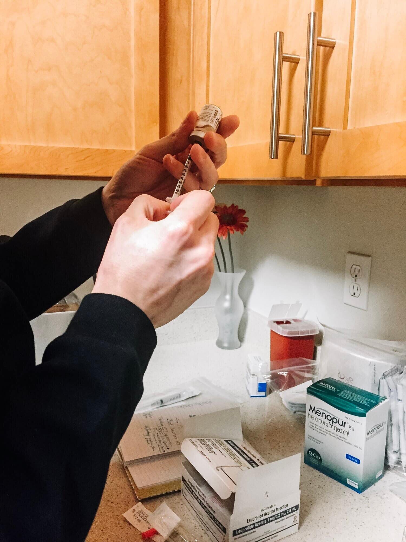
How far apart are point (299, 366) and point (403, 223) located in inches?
16.1

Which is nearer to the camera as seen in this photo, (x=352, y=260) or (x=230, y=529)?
(x=230, y=529)

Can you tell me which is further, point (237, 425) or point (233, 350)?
point (233, 350)

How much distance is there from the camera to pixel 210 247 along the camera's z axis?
1.61ft

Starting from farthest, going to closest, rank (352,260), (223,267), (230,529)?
(223,267) > (352,260) > (230,529)

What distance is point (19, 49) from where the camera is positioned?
854 mm

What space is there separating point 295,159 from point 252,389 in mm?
590

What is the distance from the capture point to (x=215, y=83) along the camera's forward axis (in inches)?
36.7

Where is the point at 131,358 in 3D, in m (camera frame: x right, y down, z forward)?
(-0.07, 0.08, 0.40)

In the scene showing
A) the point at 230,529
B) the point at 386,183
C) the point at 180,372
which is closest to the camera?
the point at 230,529

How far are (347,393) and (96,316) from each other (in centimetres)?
51

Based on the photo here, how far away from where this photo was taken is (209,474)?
2.05ft

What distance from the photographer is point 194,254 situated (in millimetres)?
478

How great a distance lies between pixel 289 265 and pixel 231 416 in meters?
0.59

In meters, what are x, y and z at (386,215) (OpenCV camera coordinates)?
(0.39, -0.12, 0.91)

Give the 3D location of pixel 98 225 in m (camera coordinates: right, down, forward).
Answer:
(-0.19, -0.08, 0.78)

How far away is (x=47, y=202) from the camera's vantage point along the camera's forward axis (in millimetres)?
1278

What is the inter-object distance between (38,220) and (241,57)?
0.50m

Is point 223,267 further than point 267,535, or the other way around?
point 223,267

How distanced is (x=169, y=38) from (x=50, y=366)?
876 mm

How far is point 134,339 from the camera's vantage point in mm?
412

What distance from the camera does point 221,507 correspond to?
60 centimetres

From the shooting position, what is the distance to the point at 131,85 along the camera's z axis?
3.13 ft
